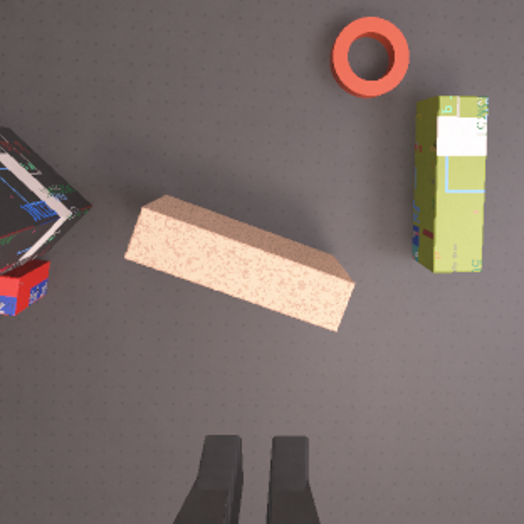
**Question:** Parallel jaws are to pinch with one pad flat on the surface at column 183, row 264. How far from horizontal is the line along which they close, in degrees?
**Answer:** 90°

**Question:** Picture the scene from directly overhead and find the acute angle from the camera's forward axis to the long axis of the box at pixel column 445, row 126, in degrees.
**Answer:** 5°

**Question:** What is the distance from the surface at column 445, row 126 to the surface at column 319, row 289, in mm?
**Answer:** 131 millimeters

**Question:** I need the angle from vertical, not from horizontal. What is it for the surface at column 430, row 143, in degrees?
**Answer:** 2°

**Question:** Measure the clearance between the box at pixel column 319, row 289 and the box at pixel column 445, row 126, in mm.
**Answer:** 57 millimeters

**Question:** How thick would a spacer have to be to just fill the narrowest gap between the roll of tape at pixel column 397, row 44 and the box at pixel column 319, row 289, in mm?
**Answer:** 110 millimeters

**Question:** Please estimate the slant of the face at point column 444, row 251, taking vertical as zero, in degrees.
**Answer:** 89°

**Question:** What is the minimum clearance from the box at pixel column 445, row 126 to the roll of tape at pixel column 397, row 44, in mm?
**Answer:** 20 millimeters

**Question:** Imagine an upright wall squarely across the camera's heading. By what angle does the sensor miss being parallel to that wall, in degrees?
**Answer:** 80°

